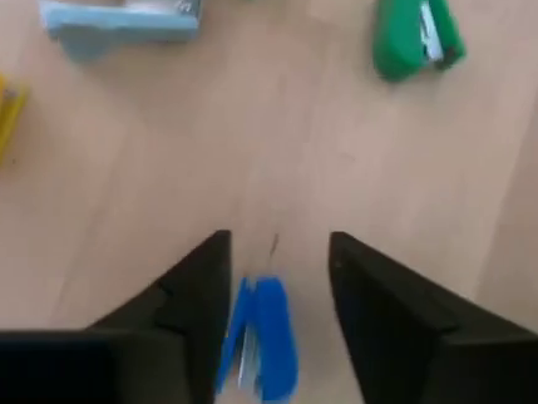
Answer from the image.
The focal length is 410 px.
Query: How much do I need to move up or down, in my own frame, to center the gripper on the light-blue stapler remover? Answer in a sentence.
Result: The up/down move of the end effector in its own frame that lines it up with the light-blue stapler remover is 6.1 centimetres up.
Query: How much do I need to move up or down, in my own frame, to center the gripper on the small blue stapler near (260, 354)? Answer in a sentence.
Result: The up/down move of the end effector in its own frame that lines it up with the small blue stapler near (260, 354) is 4.5 centimetres down.
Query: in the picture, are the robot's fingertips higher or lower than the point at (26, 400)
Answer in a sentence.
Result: In the picture, the robot's fingertips appear higher than the point at (26, 400).
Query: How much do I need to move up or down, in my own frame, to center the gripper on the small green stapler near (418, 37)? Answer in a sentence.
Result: The up/down move of the end effector in its own frame that lines it up with the small green stapler near (418, 37) is 5.3 centimetres up.
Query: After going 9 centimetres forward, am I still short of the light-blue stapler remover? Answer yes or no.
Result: no
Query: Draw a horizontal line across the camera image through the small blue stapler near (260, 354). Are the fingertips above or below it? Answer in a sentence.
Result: In the camera image, the fingertips are above the small blue stapler near (260, 354).
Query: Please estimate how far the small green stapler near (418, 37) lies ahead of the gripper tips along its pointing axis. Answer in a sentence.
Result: The along-axis distance from the fingertips to the small green stapler near (418, 37) works out to 5.2 centimetres.
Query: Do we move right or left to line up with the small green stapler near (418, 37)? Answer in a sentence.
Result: Relative to my fingers, the small green stapler near (418, 37) is on my right.
